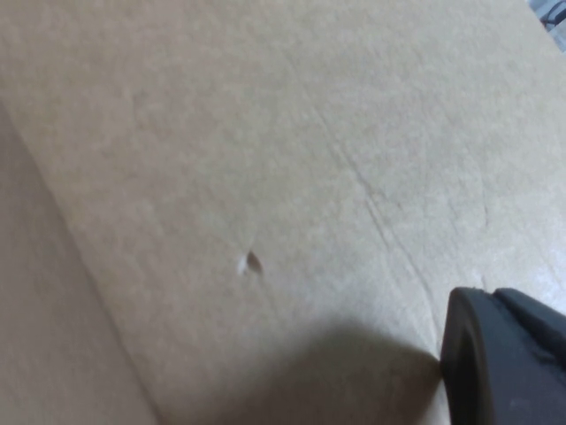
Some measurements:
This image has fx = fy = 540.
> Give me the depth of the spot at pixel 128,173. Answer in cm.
The camera is 9.7cm from the spot at pixel 128,173.
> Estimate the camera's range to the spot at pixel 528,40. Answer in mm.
About 263mm from the camera.
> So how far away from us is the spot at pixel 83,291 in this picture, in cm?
Maybe 8.2cm.
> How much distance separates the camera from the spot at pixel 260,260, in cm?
The spot at pixel 260,260 sits about 10.4cm away.
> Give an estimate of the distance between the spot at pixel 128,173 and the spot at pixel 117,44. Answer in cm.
I get 3.1cm.
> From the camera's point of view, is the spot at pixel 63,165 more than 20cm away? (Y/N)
N
